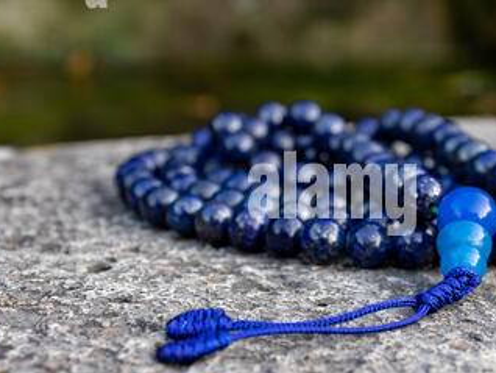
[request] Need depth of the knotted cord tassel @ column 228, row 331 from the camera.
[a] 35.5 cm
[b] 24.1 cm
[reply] [b] 24.1 cm
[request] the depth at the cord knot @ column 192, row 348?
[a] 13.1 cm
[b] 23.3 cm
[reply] [b] 23.3 cm
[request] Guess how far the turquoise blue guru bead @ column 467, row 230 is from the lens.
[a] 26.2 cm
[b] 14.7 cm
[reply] [a] 26.2 cm
